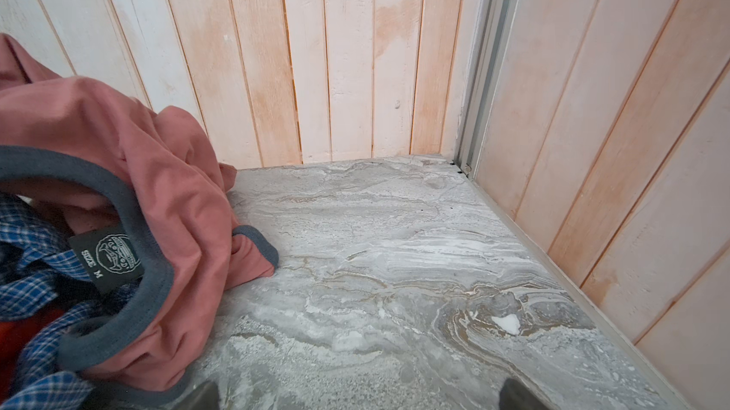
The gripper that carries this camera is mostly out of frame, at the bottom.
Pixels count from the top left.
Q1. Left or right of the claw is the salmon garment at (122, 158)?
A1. left

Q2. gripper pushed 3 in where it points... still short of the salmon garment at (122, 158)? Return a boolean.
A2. True

